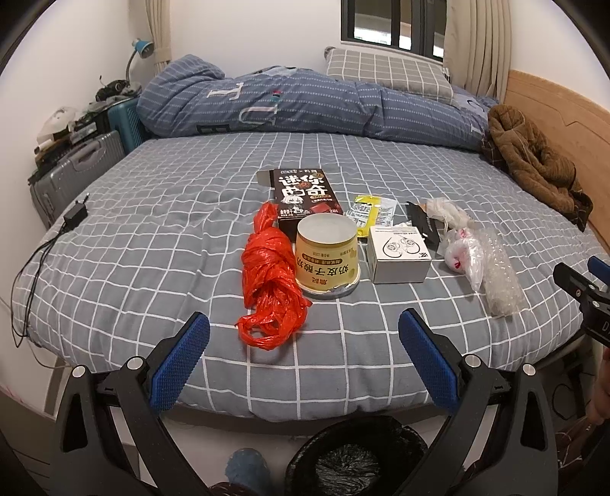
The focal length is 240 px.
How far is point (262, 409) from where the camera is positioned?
194 millimetres

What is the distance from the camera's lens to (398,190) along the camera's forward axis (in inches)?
18.09

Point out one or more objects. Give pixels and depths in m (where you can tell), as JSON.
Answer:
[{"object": "knotted red plastic bag", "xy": [273, 279], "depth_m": 0.231}, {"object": "upturned yellow cup", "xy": [328, 254], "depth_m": 0.233}, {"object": "yellow sachet", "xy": [368, 212], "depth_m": 0.379}, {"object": "folded blue duvet", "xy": [305, 107], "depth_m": 0.730}, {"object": "black-lined bin", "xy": [355, 458]}, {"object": "dark snack box", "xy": [305, 197], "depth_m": 0.337}]

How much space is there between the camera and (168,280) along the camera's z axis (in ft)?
0.881

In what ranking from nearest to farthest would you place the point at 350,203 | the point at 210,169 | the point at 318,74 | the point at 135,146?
the point at 350,203 → the point at 210,169 → the point at 318,74 → the point at 135,146

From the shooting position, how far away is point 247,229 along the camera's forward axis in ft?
1.120

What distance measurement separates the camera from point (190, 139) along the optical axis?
805 mm

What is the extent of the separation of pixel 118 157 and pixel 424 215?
113.8cm

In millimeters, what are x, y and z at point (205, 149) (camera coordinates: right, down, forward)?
(-327, -340, 691)

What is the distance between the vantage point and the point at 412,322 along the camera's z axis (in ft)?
0.310

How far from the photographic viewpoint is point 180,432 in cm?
48.0

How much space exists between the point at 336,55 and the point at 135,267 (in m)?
1.214

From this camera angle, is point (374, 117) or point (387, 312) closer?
point (387, 312)

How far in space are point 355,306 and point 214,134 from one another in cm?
90.4

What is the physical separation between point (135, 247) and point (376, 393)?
38.8 centimetres

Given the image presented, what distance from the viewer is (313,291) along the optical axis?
0.835 ft

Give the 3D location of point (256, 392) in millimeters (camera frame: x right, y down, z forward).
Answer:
(-45, 137, 196)

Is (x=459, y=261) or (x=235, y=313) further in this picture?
(x=459, y=261)
